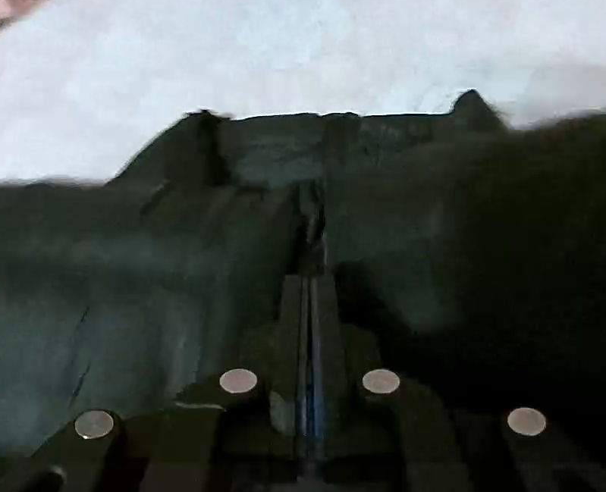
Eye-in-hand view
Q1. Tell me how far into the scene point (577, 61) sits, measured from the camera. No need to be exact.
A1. Point (577, 61) sits about 7 in away.

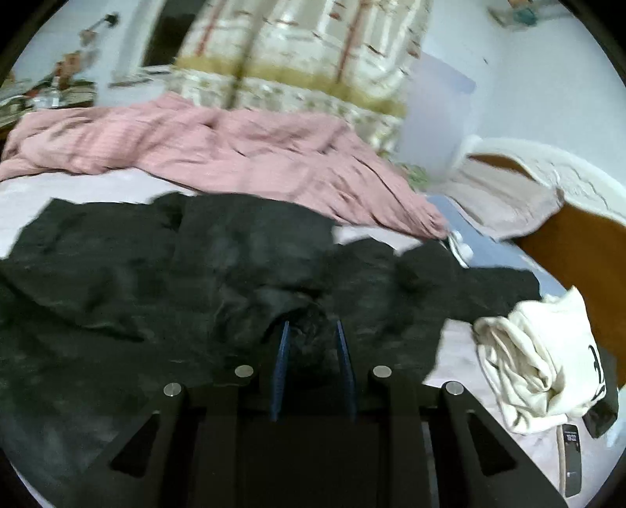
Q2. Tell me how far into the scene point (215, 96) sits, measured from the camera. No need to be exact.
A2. Point (215, 96) sits about 33 in away.

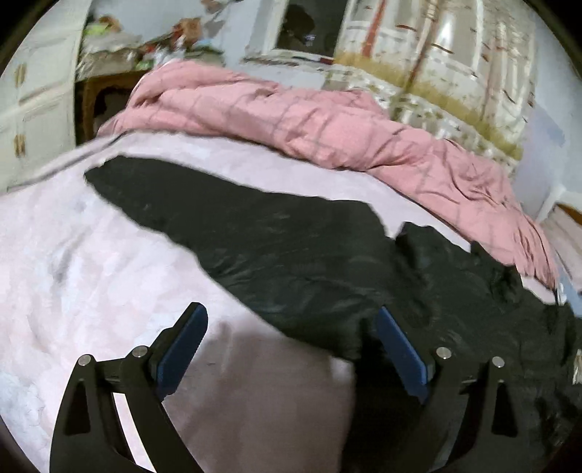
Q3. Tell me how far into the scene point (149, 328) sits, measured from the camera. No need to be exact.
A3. Point (149, 328) sits about 5 in away.

